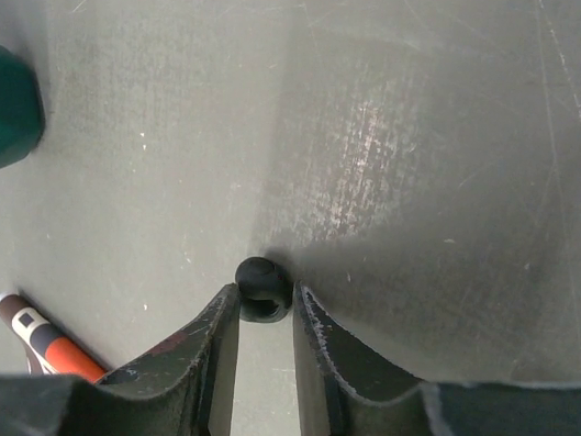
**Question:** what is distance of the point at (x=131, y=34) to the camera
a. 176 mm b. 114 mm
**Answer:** a. 176 mm

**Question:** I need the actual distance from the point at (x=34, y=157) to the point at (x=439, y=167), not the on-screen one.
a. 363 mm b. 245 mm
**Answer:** b. 245 mm

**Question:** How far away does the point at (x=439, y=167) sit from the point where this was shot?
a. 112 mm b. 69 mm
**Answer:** a. 112 mm

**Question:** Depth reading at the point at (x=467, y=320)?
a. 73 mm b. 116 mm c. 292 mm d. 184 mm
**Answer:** b. 116 mm

